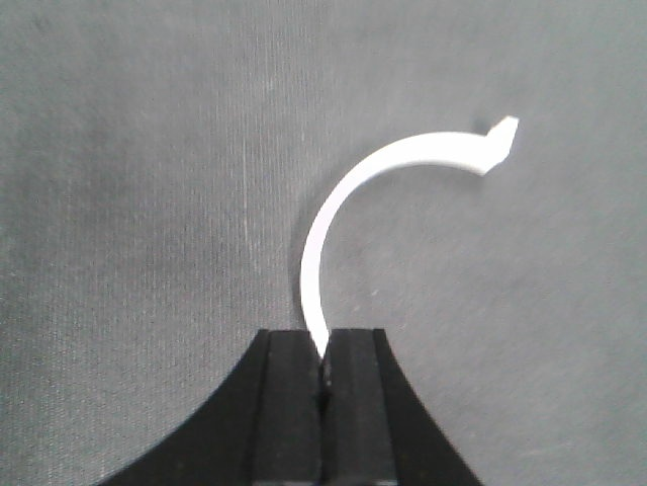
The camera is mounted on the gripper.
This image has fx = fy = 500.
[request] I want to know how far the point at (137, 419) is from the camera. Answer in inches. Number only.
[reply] 10.1
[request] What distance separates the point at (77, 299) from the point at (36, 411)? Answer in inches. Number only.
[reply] 2.2
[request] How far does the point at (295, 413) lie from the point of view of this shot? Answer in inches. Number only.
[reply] 3.2
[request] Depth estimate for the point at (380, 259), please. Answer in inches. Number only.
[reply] 11.4
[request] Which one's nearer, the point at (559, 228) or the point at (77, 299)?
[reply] point at (77, 299)
